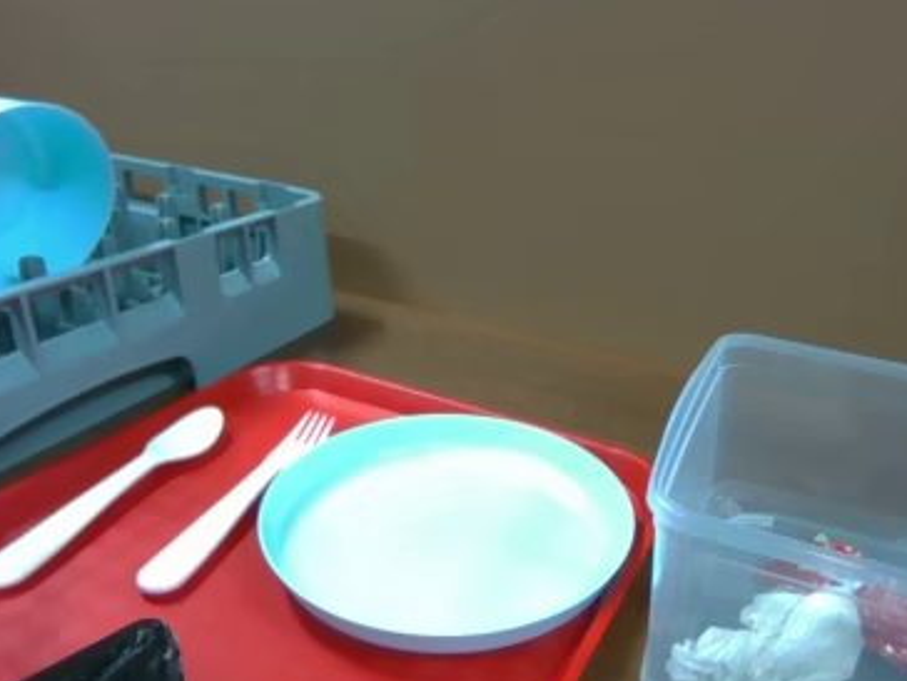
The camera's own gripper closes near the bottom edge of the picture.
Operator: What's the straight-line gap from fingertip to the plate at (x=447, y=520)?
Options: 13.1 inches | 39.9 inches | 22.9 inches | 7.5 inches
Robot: 13.1 inches
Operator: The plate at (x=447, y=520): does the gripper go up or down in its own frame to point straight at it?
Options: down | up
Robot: down
